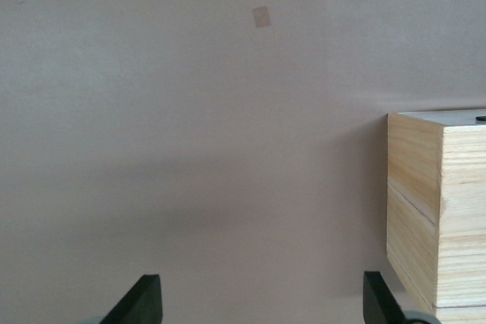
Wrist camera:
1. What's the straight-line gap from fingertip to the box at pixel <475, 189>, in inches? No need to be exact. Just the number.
12
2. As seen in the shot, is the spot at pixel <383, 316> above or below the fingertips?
below
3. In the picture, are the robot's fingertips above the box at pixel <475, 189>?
no
